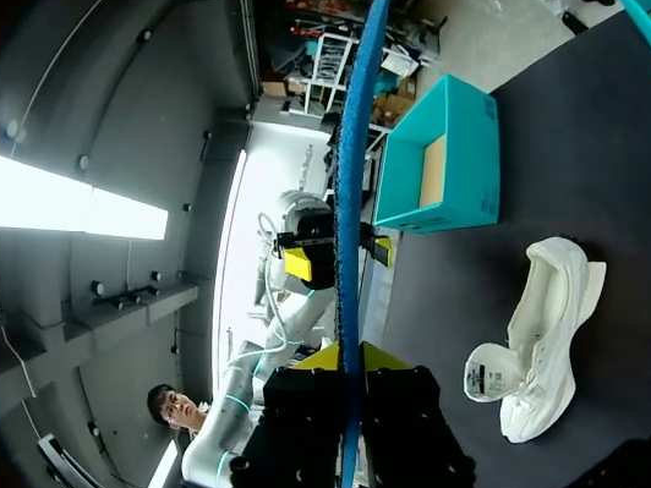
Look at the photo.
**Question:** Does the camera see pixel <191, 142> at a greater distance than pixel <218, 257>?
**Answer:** No.

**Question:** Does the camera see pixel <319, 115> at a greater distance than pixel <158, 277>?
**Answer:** Yes.

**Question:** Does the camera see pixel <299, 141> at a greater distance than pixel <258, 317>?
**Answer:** Yes.

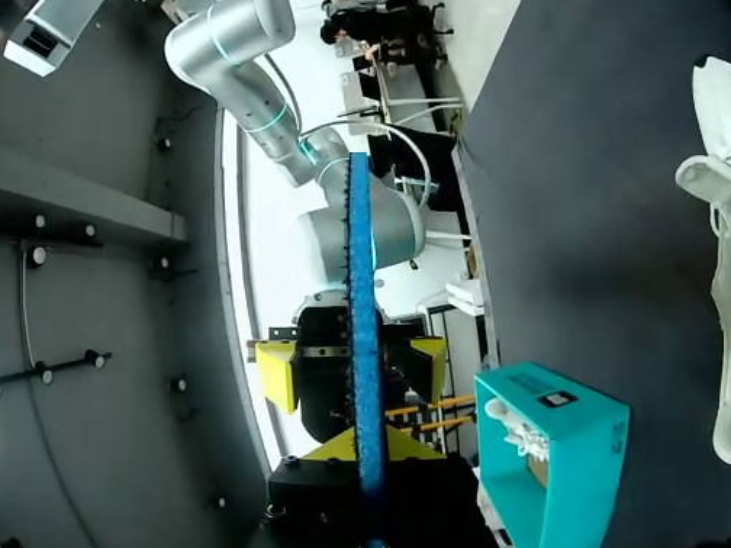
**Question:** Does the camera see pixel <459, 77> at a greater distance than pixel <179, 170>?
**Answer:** No.

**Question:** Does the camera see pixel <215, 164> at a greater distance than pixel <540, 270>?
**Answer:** Yes.

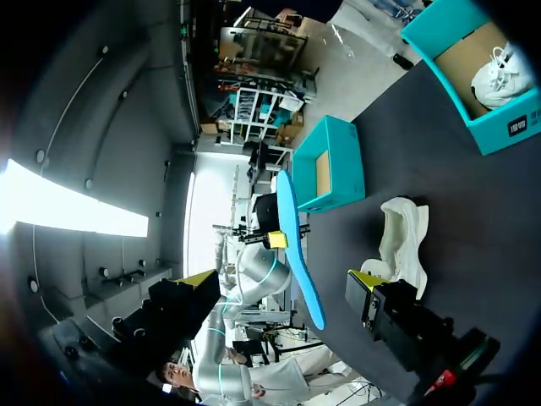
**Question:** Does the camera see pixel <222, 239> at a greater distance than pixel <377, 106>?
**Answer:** Yes.

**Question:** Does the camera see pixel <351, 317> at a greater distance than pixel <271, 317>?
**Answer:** No.

